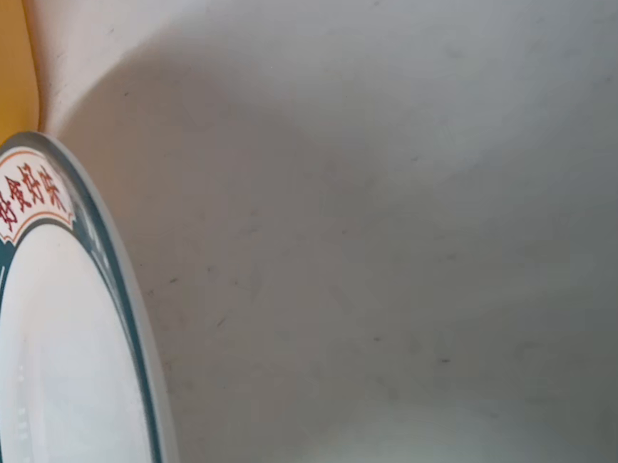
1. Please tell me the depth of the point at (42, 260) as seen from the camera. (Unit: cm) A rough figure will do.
Roughly 15 cm from the viewpoint.
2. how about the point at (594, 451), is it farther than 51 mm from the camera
Yes.
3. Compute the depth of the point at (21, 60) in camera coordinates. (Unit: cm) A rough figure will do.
Around 18 cm.
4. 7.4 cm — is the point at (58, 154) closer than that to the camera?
No.
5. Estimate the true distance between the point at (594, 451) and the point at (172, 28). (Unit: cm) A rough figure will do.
Just about 16 cm.
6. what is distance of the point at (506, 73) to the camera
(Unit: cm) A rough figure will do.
Maybe 12 cm.
